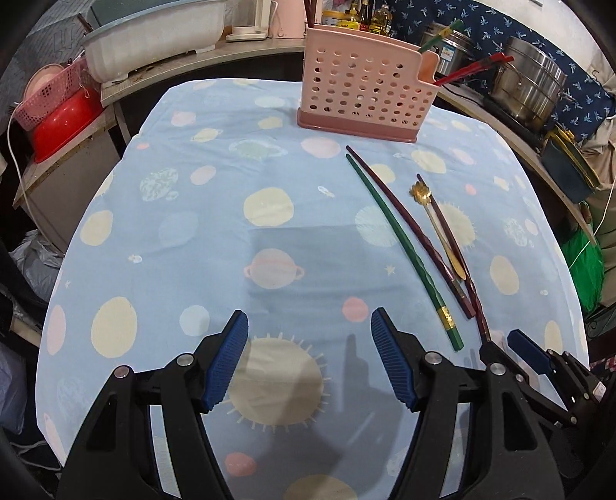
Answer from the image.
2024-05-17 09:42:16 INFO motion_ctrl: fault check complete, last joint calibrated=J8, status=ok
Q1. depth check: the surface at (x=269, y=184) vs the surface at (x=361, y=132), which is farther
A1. The surface at (x=361, y=132)

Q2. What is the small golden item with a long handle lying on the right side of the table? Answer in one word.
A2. Spoon

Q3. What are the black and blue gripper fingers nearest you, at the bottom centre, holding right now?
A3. Nothing, they are empty

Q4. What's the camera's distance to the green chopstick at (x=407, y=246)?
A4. 19.9 cm

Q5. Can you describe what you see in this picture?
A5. Black gripper fingers with blue tips reach over a table with a light blue patterned cloth, where chopsticks and a golden spoon lie near a pink perforated basket, with pots and basins around the edges and another gripper at the right.

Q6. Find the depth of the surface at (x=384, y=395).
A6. 13.3 cm

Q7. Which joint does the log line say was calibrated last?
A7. J8

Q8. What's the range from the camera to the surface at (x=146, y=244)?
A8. 18.0 cm

